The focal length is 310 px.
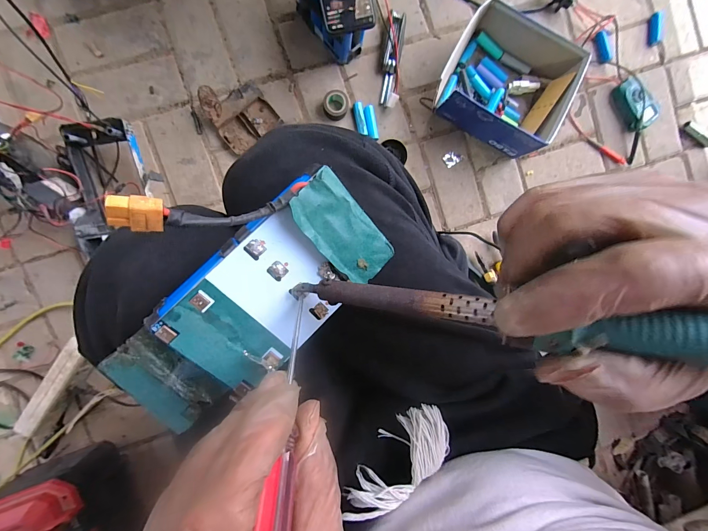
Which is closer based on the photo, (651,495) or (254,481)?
(254,481)

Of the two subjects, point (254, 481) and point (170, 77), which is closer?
point (254, 481)

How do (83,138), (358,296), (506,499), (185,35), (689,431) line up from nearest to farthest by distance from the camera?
1. (358,296)
2. (506,499)
3. (83,138)
4. (185,35)
5. (689,431)

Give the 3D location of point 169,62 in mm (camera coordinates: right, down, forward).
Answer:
(-352, -387, 599)

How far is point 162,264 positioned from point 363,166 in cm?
16.1

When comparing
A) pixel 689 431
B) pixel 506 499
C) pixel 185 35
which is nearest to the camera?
pixel 506 499

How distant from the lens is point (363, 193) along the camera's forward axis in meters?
0.24

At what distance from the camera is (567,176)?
694mm

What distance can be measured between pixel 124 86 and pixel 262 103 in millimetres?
256

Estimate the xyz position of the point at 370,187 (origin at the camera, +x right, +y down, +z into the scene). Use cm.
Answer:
(1.3, -6.2, 25.0)

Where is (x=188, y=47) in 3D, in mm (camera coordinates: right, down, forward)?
(-315, -416, 601)

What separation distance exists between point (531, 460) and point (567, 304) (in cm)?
24.4

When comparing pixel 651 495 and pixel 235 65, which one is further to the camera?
pixel 651 495

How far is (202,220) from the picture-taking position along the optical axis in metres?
0.15

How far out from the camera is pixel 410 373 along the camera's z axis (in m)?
0.27

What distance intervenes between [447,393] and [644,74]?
0.92 metres

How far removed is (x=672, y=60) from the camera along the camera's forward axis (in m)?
0.70

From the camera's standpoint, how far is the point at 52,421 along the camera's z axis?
0.58 m

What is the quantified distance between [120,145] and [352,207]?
58.8 centimetres

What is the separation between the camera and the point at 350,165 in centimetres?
24.3

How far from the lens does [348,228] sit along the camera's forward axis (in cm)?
18.9

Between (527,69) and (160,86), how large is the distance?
2.391ft

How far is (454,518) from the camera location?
233mm
